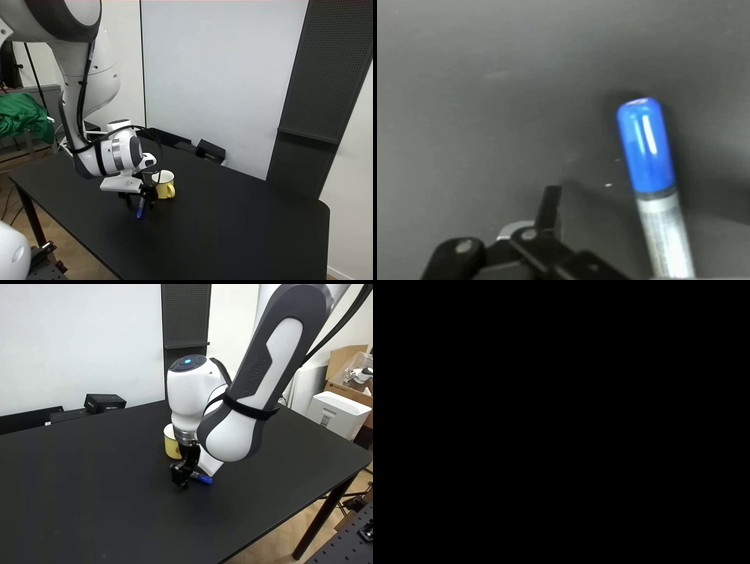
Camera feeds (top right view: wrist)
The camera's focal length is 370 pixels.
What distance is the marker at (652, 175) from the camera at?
Approx. 0.149 metres.
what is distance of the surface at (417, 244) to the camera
Approx. 0.206 metres.
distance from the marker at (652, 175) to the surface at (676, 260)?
Approx. 0.044 metres.
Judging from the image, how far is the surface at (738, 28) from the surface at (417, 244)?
Approx. 0.190 metres.
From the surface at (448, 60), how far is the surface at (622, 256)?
Approx. 0.124 metres.
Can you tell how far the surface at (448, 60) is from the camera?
Approx. 0.168 metres.
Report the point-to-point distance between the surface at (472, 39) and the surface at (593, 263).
Approx. 0.113 metres.
